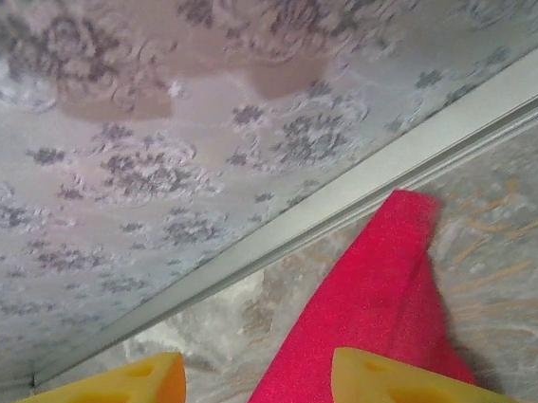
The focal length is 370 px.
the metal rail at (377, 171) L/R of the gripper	Right.
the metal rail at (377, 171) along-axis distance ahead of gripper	0.13 m.
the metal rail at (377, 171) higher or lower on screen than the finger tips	Higher.
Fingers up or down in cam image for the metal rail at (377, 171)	Up.
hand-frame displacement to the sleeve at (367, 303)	0.06 m right / 0.05 m down / 0.09 m forward.
